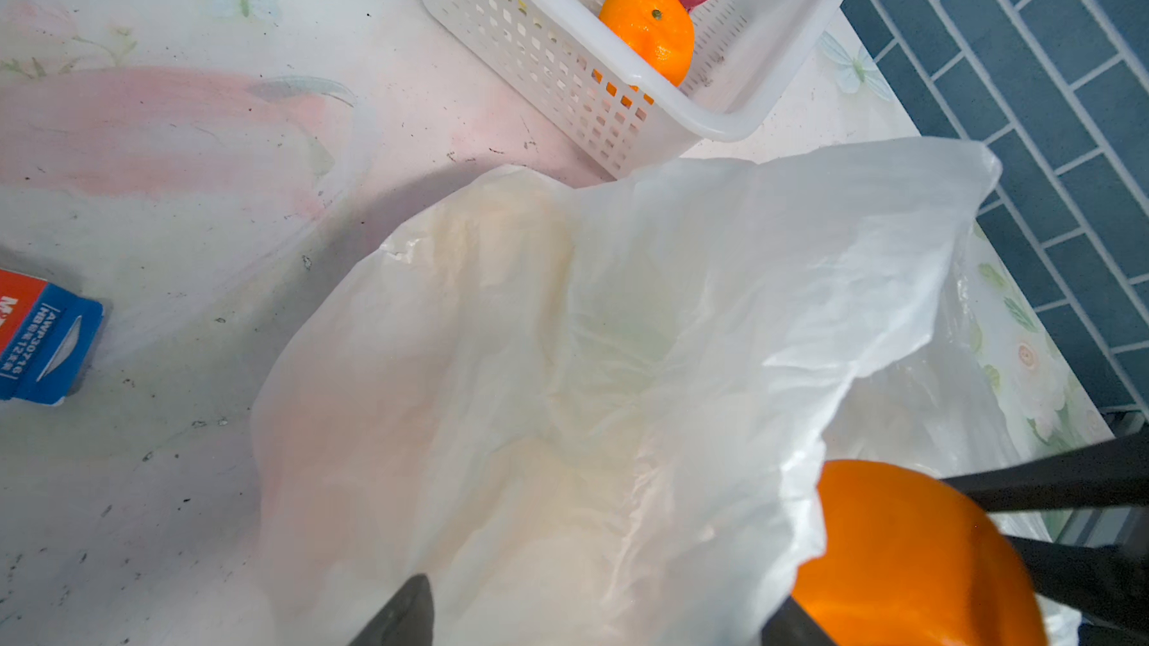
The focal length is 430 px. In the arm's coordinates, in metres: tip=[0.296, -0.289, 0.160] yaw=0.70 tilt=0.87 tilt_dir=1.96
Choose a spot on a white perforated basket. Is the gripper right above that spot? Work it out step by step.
White perforated basket: pixel (570, 65)
Spot straight below the gripper: (588, 579)
Offset right in the picture ≈ 0.016 m, ignoring height (the point only appears left of the landing spot because of the viewpoint)
Offset up in the picture ≈ 0.233 m
Picture right, in the arm's axes = (cos(yaw), sin(yaw)) = (cos(0.70), sin(0.70)) = (0.765, 0.644)
Picture up, in the arm's axes = (-sin(yaw), cos(yaw)) = (-0.644, 0.765)
Move = offset right × picture right + offset up × picture up = 0.016 × (0.765, 0.644) + 0.233 × (-0.644, 0.765) = (-0.138, 0.189) m
New position = tip + move = (0.296, -0.289) + (-0.138, 0.189) = (0.158, -0.100) m
Length of the move = √((-0.138)² + 0.189²) = 0.234 m
Lined up (within 0.02 m)? 0.234 ≥ 0.02, so no
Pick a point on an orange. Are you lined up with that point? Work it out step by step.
Orange: pixel (646, 17)
Spot straight below the gripper: (588, 579)
Offset right in the picture ≈ 0.069 m
Offset up in the picture ≈ 0.300 m
Picture right, in the arm's axes = (cos(yaw), sin(yaw)) = (cos(0.70), sin(0.70)) = (0.765, 0.644)
Picture up, in the arm's axes = (-sin(yaw), cos(yaw)) = (-0.644, 0.765)
Move = offset right × picture right + offset up × picture up = 0.069 × (0.765, 0.644) + 0.300 × (-0.644, 0.765) = (-0.140, 0.274) m
New position = tip + move = (0.296, -0.289) + (-0.140, 0.274) = (0.156, -0.015) m
Length of the move = √((-0.140)² + 0.274²) = 0.308 m
Lined up (within 0.02 m)? 0.308 ≥ 0.02, so no
